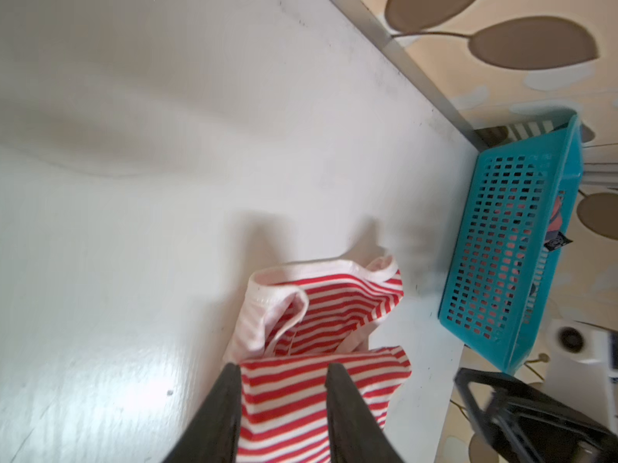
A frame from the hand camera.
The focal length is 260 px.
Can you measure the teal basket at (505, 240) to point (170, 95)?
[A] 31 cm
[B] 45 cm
B
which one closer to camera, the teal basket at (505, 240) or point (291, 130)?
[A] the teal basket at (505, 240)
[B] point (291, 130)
B
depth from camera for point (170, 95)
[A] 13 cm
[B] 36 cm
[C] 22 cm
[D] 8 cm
A
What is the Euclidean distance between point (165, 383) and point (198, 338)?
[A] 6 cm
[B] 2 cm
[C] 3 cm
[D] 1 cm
C
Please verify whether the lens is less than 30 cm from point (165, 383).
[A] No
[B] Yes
B
